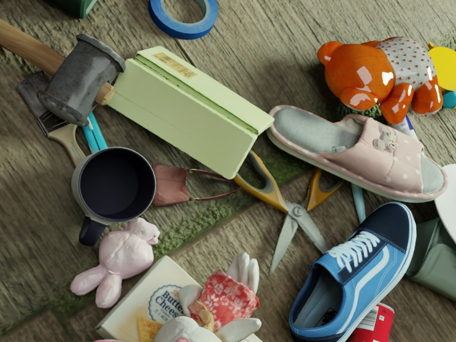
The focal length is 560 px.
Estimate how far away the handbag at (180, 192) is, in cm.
71.6
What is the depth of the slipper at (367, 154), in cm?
78.2
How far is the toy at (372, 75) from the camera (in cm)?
83.2
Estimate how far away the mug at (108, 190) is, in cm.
62.4
